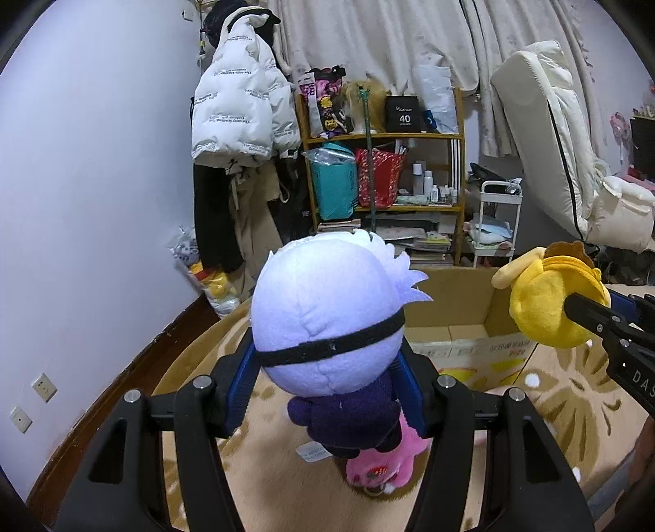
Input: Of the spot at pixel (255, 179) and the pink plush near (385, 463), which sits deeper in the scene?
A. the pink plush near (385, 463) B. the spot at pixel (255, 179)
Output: B
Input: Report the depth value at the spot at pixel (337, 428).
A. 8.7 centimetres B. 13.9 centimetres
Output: A
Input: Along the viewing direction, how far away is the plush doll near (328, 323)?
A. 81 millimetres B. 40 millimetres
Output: A
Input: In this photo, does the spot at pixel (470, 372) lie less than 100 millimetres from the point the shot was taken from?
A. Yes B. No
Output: B
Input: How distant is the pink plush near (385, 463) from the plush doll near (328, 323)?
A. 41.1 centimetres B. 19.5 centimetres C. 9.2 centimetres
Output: B
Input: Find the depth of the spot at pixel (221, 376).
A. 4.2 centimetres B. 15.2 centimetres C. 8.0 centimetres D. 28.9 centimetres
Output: C
